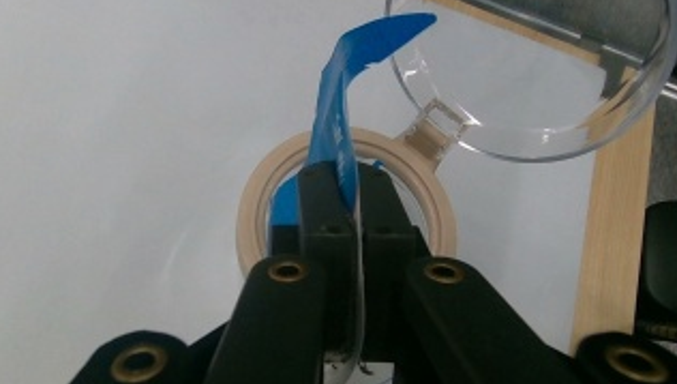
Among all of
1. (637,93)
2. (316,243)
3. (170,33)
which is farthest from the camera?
(170,33)

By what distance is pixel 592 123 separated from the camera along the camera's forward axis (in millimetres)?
144

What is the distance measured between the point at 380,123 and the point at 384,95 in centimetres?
2.1

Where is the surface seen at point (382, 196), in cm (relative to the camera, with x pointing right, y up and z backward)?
(0.9, -0.1, -10.4)

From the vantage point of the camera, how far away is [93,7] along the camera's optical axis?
28.2 centimetres

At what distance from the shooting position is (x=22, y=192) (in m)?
0.236

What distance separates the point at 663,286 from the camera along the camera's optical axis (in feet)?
1.099

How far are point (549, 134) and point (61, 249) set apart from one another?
9.03 inches

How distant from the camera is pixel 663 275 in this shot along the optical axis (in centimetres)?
33.8

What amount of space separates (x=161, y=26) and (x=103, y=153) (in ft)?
0.297

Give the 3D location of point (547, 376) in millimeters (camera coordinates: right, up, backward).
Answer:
(25, -22, -57)

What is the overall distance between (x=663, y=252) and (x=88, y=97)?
39.9 centimetres

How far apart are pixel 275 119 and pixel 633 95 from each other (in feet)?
0.621

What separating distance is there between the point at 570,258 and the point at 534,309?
4.3 centimetres

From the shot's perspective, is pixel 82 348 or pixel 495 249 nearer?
pixel 82 348

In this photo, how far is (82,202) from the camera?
0.240 metres

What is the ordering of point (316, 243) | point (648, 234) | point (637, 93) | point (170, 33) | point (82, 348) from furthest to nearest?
point (648, 234), point (170, 33), point (82, 348), point (637, 93), point (316, 243)

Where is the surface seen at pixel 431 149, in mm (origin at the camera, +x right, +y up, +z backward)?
(35, 16, -182)

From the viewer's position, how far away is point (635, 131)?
0.351 metres

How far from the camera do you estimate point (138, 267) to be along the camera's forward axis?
0.770ft

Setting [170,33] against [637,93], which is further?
[170,33]

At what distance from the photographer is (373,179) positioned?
0.381 ft

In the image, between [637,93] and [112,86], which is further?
[112,86]
